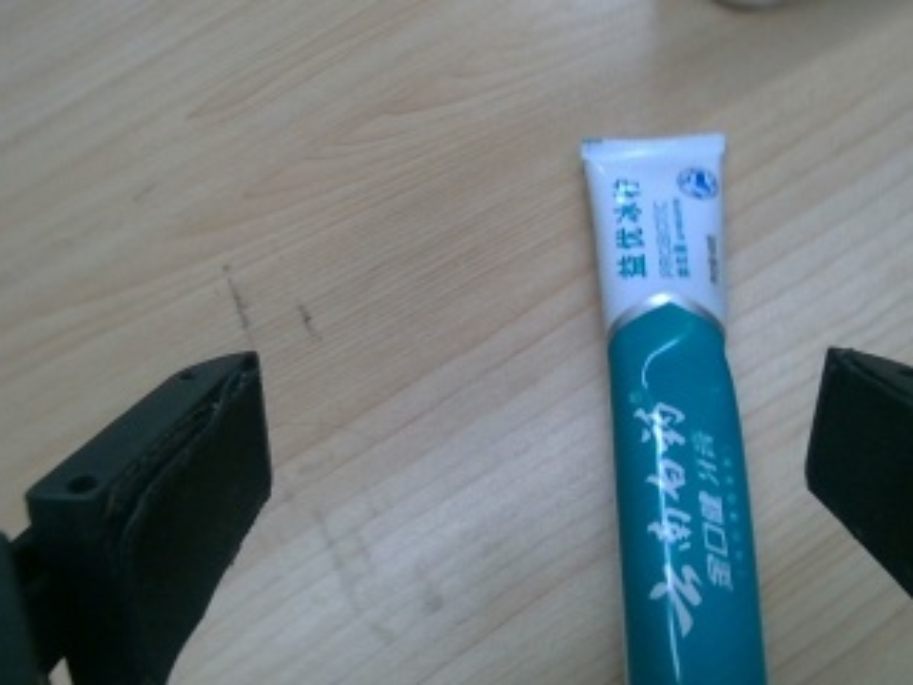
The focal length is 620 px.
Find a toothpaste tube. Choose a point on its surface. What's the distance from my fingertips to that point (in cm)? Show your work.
Where the fingertips would meet: pixel (526, 383), depth ≈ 11.4 cm
Toothpaste tube: pixel (694, 635), depth ≈ 13.7 cm
Ahead = object depth - fingertip depth = 13.7 - 11.4 = 2.3 cm
Right of the fingertips ≈ 3.9 cm
Down from the fingertips ≈ 5.8 cm
Total distance = sqrt(ahead^2 + right^2 + down^2) = sqrt(2.3^2 + 3.9^2 + 5.8^2) = 7.4 cm
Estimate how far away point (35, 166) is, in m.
0.27
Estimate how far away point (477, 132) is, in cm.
23.1
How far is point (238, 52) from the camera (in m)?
0.27
